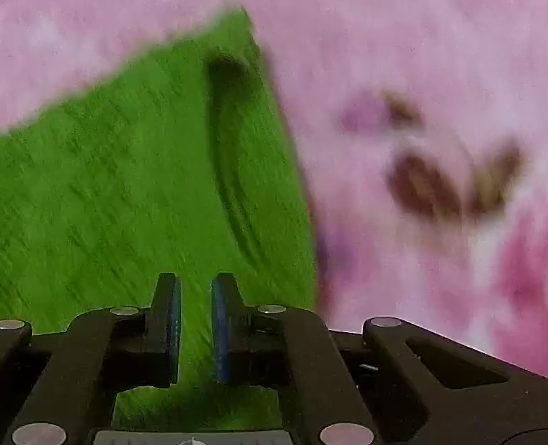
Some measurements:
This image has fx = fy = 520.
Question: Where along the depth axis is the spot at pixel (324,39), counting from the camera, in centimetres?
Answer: 34.6 centimetres

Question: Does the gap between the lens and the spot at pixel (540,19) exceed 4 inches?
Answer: yes

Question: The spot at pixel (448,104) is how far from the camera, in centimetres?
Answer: 27.3 centimetres

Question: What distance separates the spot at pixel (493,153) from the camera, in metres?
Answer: 0.245 metres

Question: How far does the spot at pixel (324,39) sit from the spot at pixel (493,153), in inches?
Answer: 6.2 inches

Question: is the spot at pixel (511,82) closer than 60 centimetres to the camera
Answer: yes

